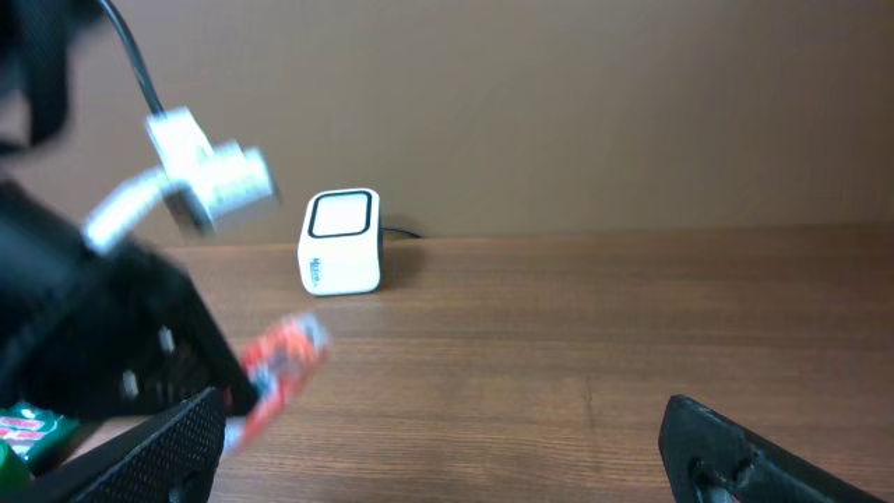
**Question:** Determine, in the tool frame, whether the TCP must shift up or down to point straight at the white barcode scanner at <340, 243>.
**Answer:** Down.

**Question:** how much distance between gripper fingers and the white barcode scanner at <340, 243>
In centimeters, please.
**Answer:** 42.7 centimeters.

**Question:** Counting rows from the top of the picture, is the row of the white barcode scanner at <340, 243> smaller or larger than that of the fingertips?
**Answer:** Smaller.

